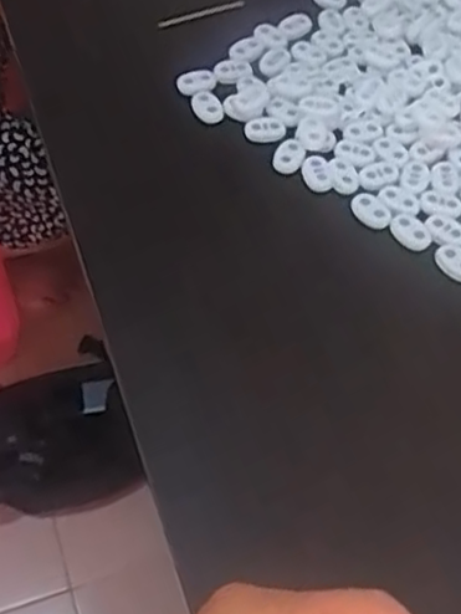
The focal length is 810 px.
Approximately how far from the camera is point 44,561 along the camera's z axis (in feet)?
3.656

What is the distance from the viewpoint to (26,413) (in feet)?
3.634

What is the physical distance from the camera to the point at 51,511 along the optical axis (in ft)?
3.579

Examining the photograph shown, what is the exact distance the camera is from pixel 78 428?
110.8 centimetres

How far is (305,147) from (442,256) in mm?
95

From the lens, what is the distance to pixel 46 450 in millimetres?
1092

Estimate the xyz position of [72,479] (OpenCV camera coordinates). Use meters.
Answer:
(-0.212, 0.230, 1.086)

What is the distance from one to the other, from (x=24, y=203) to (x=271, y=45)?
1.790 feet

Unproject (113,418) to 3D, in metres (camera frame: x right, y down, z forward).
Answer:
(-0.161, 0.153, 1.115)

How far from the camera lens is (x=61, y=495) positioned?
1.085 metres

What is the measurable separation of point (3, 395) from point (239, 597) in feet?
3.148

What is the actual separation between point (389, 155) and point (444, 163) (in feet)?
0.096

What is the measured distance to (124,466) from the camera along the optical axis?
1.097m

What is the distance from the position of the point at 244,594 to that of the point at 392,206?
0.795 feet

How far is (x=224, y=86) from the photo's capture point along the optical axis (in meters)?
0.471

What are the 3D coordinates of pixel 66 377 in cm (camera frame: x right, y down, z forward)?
(-23.2, 9.9, 114.5)

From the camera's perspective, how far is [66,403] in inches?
44.02

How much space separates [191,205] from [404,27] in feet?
0.576
